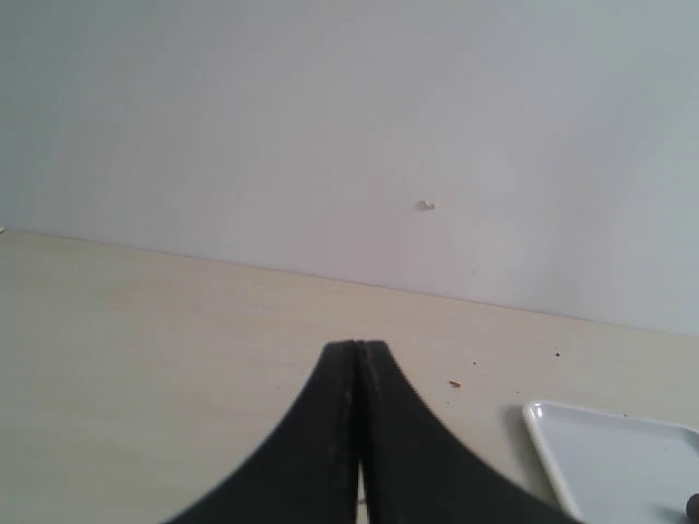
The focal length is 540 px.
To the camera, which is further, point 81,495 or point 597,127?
point 597,127

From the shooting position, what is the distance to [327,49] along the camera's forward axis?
596 mm

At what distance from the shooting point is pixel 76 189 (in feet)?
2.162

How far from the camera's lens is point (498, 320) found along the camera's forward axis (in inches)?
27.65

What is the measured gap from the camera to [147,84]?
60.8cm

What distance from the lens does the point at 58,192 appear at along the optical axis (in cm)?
66.1

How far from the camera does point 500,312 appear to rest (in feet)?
2.381

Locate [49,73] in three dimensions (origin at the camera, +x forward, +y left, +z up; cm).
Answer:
(60.0, 32.9, 18.1)

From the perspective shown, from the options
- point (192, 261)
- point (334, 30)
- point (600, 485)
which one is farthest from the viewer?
point (192, 261)

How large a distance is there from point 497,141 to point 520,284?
20.6cm

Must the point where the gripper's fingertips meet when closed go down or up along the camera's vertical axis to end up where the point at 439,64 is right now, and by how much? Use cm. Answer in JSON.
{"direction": "up", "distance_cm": 22.5}

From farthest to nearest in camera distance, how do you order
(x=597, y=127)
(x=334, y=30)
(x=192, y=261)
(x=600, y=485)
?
1. (x=192, y=261)
2. (x=597, y=127)
3. (x=334, y=30)
4. (x=600, y=485)

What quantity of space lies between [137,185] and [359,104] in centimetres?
28.8

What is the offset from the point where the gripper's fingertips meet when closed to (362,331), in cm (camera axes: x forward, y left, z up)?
(48.8, -1.5, -7.5)

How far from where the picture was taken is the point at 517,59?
606 millimetres

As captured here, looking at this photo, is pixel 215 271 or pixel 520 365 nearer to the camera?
pixel 520 365

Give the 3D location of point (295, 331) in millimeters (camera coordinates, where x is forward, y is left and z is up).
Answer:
(581, 56, -102)

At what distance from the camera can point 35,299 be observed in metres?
0.548

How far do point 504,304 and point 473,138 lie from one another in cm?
24.2

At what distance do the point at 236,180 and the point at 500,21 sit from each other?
352 mm

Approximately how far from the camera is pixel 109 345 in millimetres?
497

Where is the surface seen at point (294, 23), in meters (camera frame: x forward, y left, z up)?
(0.584, 0.057, 0.231)

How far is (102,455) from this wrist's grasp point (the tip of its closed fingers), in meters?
0.332

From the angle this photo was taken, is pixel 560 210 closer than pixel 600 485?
No

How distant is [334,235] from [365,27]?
0.826 feet

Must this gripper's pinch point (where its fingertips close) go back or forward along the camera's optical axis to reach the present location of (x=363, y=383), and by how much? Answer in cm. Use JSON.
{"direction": "back", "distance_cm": 2.4}

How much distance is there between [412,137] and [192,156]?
0.263 m
